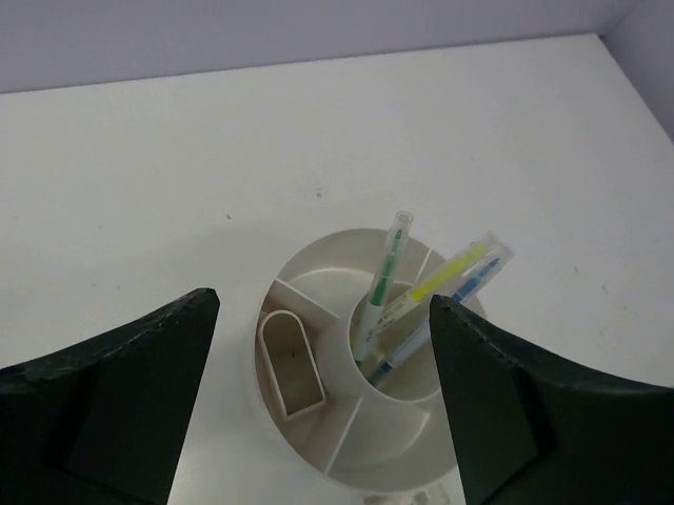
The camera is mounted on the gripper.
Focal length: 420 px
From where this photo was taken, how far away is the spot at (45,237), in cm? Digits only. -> 28.6
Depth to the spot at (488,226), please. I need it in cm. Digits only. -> 40.9
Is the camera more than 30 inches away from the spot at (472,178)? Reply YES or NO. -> NO
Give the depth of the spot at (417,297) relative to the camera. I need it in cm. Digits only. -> 21.8
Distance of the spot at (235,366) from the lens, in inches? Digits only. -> 11.5
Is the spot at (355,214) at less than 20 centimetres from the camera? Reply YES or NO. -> NO
